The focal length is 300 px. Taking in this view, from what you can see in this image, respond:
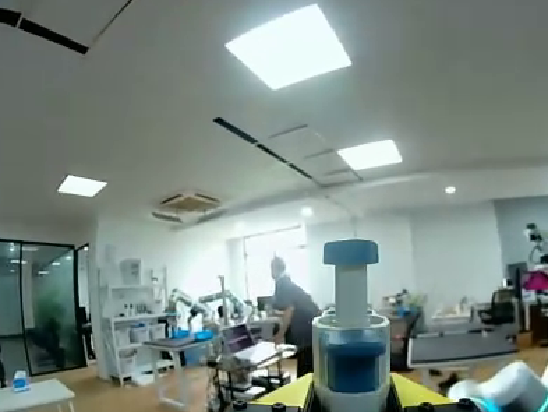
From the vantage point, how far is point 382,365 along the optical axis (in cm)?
7.7

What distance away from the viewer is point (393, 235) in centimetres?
490.9

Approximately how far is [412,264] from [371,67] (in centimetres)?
383.9

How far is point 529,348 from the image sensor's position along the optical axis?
261.8cm

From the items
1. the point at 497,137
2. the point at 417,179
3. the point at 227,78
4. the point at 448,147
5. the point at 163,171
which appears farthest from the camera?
the point at 417,179

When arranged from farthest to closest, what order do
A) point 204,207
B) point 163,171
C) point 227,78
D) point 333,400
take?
point 204,207
point 163,171
point 227,78
point 333,400

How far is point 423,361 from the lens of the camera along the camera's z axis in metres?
1.382

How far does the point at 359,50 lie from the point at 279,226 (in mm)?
4482

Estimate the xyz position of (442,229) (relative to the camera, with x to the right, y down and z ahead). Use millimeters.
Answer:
(2876, 334, 4504)

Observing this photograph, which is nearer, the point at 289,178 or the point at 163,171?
the point at 163,171

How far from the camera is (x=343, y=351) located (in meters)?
0.077

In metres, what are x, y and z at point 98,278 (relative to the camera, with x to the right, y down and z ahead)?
(-2.868, 0.934, 4.032)

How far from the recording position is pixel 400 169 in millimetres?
3554

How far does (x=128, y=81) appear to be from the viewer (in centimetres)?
179.8

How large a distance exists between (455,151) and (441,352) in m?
2.375

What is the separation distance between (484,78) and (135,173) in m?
3.516

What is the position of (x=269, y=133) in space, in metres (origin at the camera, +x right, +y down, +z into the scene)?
(-0.061, -0.676, 2.726)

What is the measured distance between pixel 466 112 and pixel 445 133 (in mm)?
433

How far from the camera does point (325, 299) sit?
526.0 centimetres

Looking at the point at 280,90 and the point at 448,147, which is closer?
the point at 280,90

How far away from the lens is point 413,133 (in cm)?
265.3

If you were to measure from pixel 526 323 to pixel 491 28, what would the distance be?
4259 millimetres

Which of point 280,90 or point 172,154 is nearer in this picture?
point 280,90
